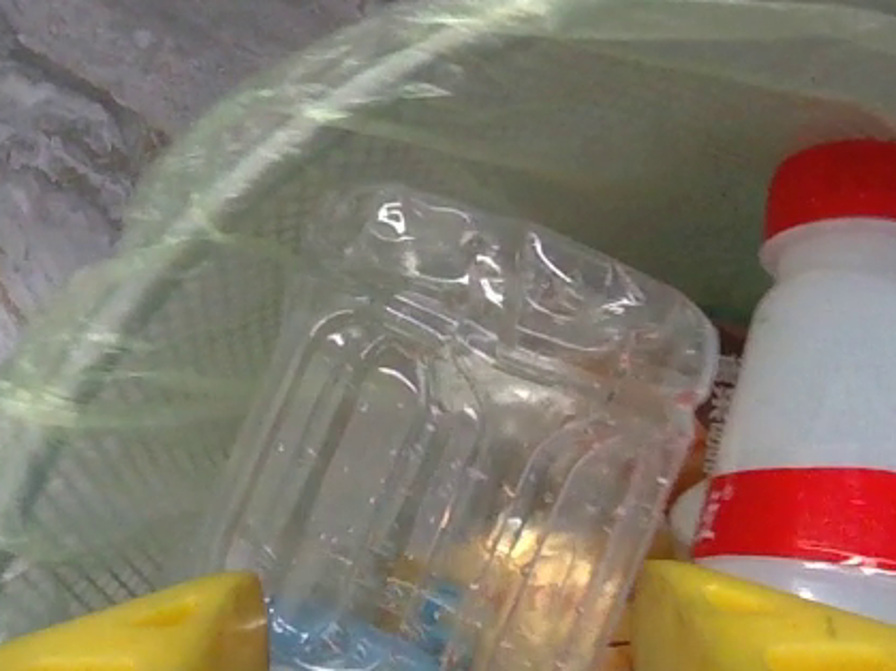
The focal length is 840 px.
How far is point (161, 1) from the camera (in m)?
0.463
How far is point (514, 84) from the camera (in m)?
0.118
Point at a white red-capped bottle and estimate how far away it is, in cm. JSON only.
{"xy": [854, 492], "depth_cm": 12.1}
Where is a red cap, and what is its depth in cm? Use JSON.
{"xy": [862, 178], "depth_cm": 14.4}
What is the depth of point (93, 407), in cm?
12.2
